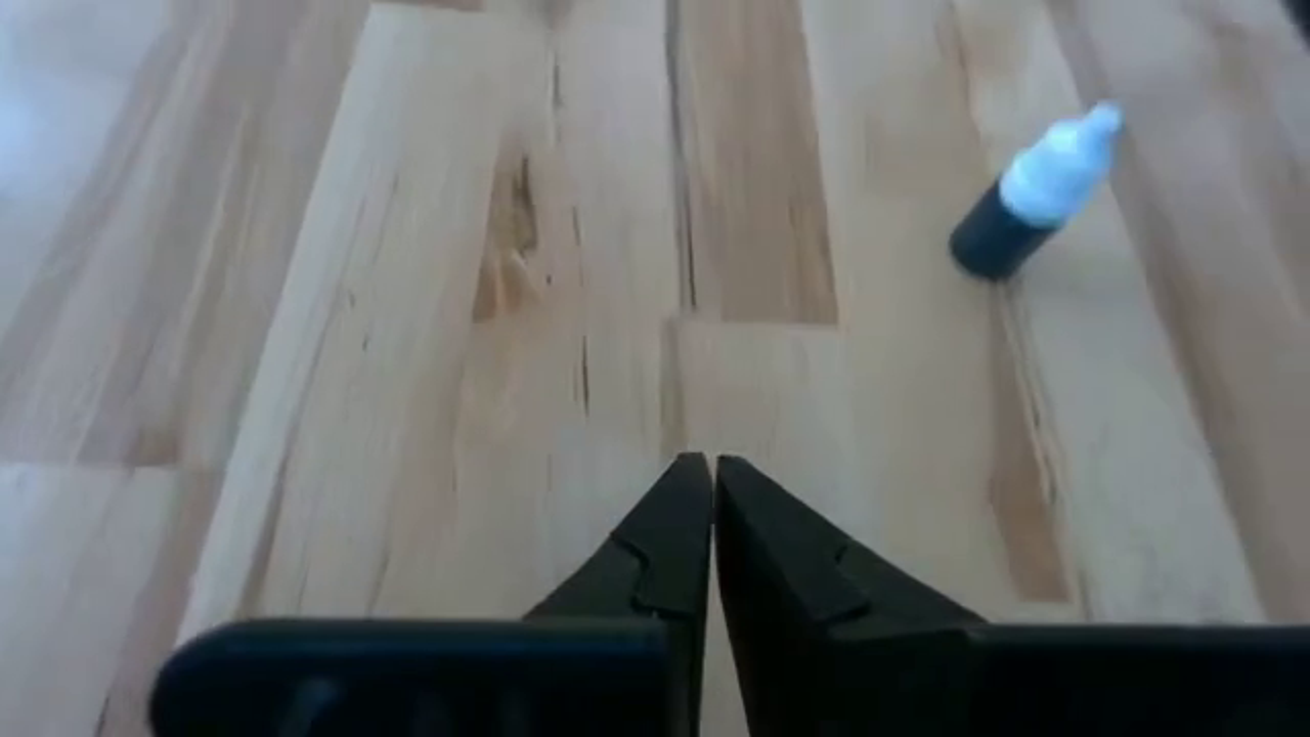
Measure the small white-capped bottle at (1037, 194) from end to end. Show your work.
Real span ≈ 5.0 cm
Endpoints: (964, 268), (1120, 111)
Span in the image = √((1120 − 964)² + (268 − 111)²) = 221 px
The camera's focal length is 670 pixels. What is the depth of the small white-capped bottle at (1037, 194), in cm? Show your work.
Depth = focal length × real span / span in the image = 670 × 5.0 / 221 = 15.2 cm
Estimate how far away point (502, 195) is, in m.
0.18
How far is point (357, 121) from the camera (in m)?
0.18
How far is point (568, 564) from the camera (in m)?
0.14
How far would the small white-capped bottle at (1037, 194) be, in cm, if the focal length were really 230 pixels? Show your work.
Depth = focal length × real span / span in the image = 230 × 5.0 / 221 = 5.2 cm
